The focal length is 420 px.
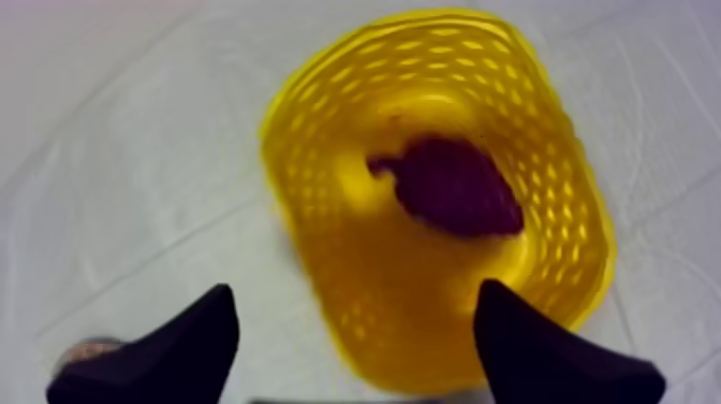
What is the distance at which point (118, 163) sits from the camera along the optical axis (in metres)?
0.369

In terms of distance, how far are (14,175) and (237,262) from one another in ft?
1.170

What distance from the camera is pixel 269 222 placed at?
34.6cm

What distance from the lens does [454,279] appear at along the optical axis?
32.5 cm

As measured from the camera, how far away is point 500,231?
0.316m

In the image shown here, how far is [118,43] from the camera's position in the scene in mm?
375

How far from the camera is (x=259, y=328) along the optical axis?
34.4 cm

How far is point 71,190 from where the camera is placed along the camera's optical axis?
37.7 cm

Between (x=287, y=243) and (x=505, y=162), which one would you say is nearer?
(x=505, y=162)

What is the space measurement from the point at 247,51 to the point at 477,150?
0.737 ft

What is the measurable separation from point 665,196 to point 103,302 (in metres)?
0.561

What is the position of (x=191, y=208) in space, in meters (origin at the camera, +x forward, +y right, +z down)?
(0.356, -0.165, 0.005)

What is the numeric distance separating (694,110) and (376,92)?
0.999ft

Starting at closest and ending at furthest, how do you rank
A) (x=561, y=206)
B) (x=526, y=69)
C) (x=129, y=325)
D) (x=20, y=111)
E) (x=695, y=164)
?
1. (x=526, y=69)
2. (x=561, y=206)
3. (x=695, y=164)
4. (x=129, y=325)
5. (x=20, y=111)

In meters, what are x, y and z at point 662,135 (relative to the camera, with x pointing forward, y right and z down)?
(0.307, 0.262, -0.061)

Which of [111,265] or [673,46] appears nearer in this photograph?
[673,46]

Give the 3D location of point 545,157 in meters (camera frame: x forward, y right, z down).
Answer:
(0.267, 0.118, -0.032)

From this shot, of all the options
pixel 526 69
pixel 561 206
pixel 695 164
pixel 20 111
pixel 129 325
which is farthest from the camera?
pixel 20 111

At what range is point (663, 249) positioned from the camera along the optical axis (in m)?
0.304

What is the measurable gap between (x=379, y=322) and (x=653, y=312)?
9.77 inches

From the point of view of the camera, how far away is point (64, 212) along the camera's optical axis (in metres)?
0.377

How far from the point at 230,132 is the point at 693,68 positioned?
1.474 feet

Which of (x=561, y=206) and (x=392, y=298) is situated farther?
(x=392, y=298)
